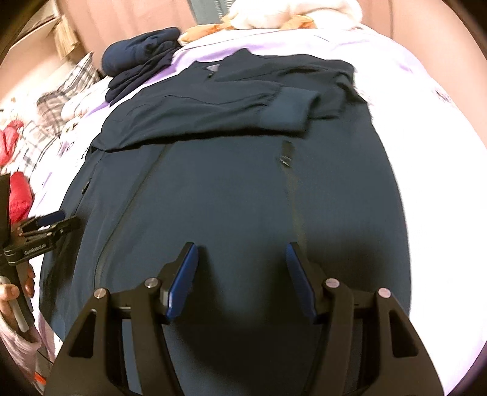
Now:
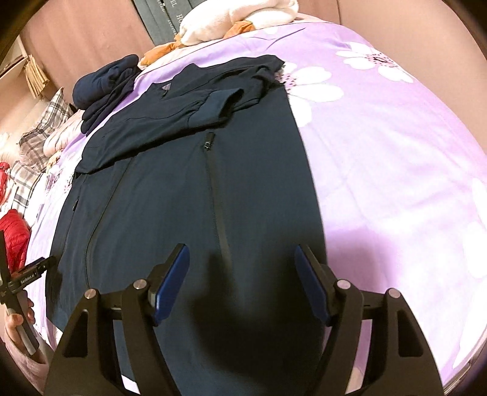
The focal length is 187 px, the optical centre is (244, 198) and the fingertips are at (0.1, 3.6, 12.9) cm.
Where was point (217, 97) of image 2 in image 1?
[292, 96]
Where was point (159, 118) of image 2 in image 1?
[210, 103]
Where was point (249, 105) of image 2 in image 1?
[330, 117]
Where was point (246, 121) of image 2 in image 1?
[333, 139]
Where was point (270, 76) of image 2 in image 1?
[352, 88]
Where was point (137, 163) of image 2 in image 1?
[175, 154]
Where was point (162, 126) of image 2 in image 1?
[217, 115]
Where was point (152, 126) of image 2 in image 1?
[200, 111]
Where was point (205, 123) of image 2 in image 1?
[282, 128]
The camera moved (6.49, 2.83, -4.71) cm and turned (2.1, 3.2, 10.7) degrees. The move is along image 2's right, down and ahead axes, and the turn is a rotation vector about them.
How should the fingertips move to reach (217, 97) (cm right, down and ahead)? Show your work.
Same point in image 1: (292, 96)
Lens distortion: too large to triangulate
Depth by eye ≈ 25.1 cm
Right of the camera ≈ -4.1 cm
Down from the camera ≈ -15.4 cm
Offset = (right, down, depth) - fingertips = (-4.1, -15.4, 25.1) - (0.1, 3.6, 12.9) = (-4.2, -19.0, 12.2) cm
Between the fingers? no
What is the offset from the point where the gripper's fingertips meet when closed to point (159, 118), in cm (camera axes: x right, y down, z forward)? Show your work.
Same point in image 1: (210, 103)
Lens distortion: too large to triangulate
Depth by eye ≈ 27.4 cm
Right of the camera ≈ -14.4 cm
Down from the camera ≈ -13.6 cm
Offset = (right, down, depth) - fingertips = (-14.4, -13.6, 27.4) - (0.1, 3.6, 12.9) = (-14.5, -17.2, 14.5) cm
Between the fingers? no
